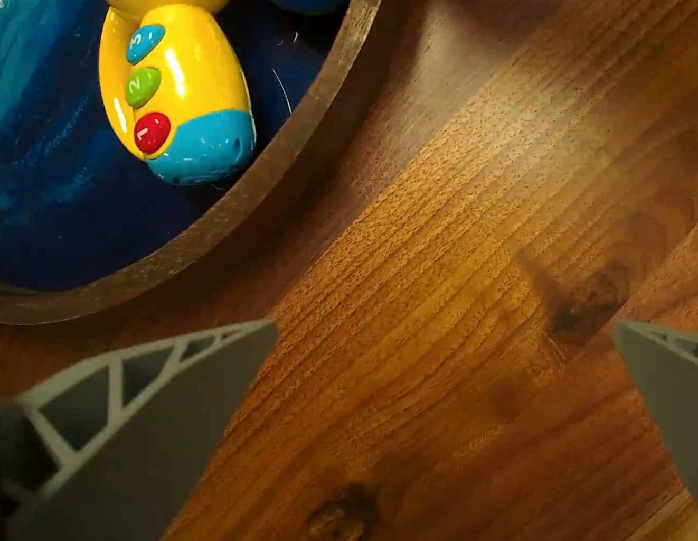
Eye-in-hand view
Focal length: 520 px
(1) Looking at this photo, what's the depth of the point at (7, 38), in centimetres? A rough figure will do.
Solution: 32
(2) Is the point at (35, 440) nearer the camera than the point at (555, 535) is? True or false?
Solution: true
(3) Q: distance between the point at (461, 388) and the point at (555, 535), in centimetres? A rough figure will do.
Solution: 9
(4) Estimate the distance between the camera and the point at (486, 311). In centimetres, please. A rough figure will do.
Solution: 25
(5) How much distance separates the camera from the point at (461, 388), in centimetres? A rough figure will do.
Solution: 25
